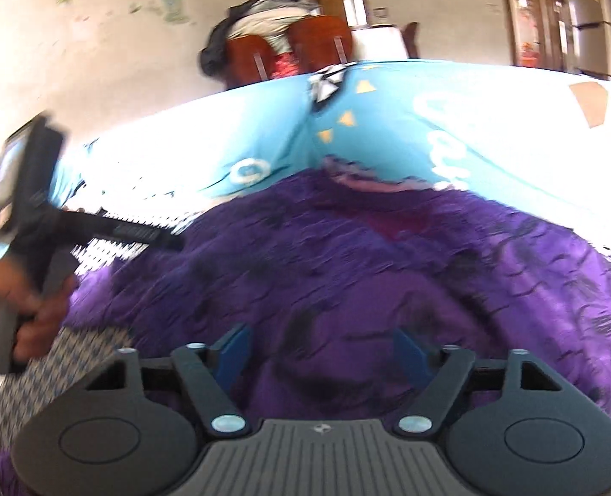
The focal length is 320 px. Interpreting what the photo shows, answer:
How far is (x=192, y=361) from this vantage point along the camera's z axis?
0.08 metres

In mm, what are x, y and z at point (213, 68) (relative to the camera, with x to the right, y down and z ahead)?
(-519, -991, 1506)

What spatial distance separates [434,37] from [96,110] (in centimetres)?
360.8

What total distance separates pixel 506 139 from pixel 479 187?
0.07m

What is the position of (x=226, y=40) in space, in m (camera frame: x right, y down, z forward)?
(-0.432, -1.100, 1.384)

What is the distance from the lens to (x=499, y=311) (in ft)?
0.57

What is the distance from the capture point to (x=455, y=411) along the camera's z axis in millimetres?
61

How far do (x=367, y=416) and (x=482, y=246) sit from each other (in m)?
0.16

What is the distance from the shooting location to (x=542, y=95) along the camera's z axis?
0.24 meters

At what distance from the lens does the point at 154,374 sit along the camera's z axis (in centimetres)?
7.6

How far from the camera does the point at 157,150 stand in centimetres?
56.3

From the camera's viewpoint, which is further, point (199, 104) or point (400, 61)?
point (199, 104)

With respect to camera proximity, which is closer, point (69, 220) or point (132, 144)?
point (69, 220)

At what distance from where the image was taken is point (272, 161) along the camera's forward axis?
43.3 cm

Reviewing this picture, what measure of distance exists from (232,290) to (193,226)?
0.14 m

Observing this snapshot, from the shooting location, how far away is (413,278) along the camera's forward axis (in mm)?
217

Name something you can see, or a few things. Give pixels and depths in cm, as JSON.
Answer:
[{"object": "purple cloth", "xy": [361, 267], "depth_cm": 23.4}]
